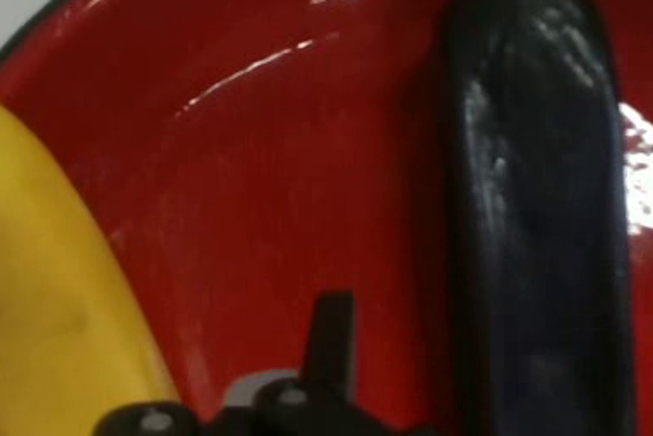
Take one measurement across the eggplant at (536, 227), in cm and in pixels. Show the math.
Real size ≈ 3.9 cm
Opposite edges: (450, 232), (626, 222)
Apparent size = √((626 - 450)² + (232 - 222)²) = 176 px
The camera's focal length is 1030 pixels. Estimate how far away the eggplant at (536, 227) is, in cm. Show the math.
Distance from the camera = focal length × real size / apparent size = 1030 × 3.9 / 176 = 22.8 cm
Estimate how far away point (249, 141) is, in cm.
25.6
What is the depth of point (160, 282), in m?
0.246
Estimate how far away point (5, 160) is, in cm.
19.2
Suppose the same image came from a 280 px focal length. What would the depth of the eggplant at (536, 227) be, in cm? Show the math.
Distance from the camera = focal length × real size / apparent size = 280 × 3.9 / 176 = 6.2 cm
